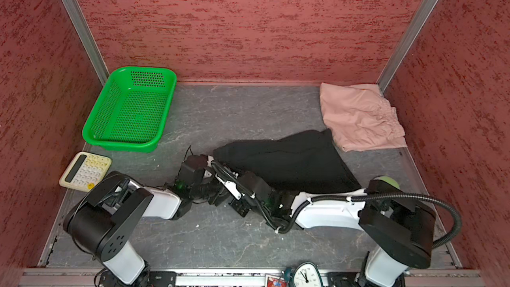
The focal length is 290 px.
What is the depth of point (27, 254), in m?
0.786
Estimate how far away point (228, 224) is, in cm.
86.3
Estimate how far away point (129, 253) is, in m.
0.585
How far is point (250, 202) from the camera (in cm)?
68.7
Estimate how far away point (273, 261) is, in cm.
80.0
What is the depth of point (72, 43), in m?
1.007
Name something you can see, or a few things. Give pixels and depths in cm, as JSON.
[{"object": "pink shorts", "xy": [361, 118], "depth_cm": 107.1}, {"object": "white teal alarm clock", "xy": [305, 286], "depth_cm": 72.6}, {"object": "green plastic basket", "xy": [131, 110], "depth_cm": 113.6}]
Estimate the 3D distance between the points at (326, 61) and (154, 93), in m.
0.728
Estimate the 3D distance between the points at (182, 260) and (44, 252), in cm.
42.5
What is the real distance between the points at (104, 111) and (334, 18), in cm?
90.7
